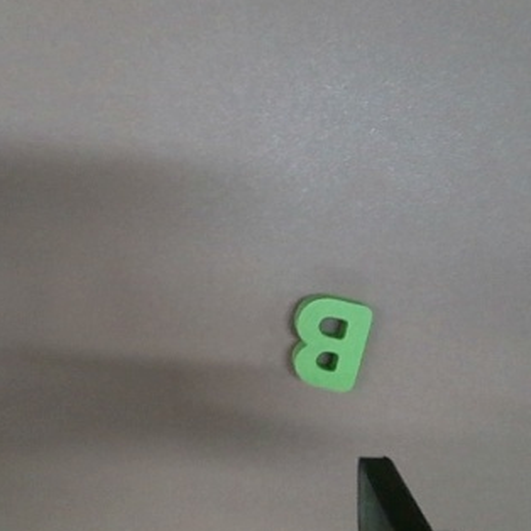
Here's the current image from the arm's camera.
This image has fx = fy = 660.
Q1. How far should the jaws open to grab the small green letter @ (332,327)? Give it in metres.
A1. 0.024 metres

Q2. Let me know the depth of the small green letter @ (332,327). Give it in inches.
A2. 9.0 inches

